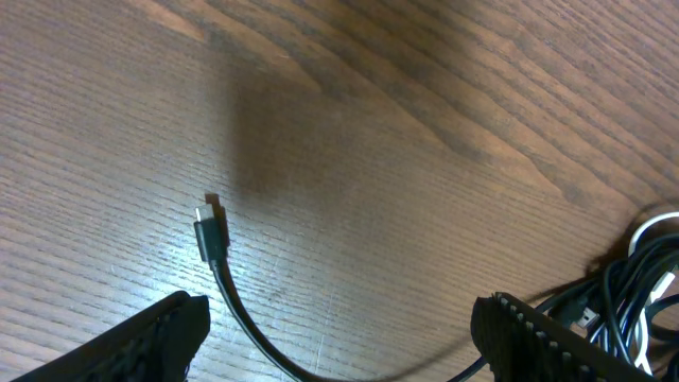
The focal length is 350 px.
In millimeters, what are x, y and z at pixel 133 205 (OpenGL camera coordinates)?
(-101, -7, -166)

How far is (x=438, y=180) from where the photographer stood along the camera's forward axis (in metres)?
0.19

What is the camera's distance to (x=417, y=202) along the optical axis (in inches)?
7.61

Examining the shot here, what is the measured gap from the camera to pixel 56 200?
16.0cm

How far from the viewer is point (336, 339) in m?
0.20

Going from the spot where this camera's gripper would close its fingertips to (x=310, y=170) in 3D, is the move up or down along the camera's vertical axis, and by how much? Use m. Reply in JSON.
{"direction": "up", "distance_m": 0.045}

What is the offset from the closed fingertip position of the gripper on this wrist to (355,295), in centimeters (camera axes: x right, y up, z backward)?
(0.9, -2.5, -9.9)

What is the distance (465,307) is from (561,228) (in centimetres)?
7.8

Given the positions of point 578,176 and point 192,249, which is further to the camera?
point 578,176

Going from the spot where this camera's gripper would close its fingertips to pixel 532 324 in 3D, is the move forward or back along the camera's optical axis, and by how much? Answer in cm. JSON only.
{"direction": "back", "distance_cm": 1.9}

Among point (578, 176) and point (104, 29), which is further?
point (578, 176)

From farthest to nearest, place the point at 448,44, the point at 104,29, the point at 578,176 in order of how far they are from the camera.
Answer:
the point at 578,176
the point at 448,44
the point at 104,29

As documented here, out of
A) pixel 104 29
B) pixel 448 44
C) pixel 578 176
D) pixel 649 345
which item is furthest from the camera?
pixel 649 345

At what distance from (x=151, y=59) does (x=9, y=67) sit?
0.191ft

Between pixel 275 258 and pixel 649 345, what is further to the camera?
pixel 649 345

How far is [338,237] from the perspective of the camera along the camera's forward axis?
18.8cm

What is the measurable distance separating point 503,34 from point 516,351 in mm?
174

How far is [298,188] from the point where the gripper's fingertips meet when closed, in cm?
9.4

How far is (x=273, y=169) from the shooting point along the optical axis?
17.7 cm

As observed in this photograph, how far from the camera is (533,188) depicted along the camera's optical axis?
206mm

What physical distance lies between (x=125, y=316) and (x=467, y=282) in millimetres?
187

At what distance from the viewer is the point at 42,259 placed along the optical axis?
0.530 ft

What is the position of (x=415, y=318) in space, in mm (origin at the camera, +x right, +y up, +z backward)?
(43, -75, -202)

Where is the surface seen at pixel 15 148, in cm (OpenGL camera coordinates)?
(-14.8, 2.0, -15.4)

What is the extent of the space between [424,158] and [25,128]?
192 mm

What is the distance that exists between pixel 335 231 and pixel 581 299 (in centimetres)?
16.2

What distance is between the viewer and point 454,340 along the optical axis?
209 mm
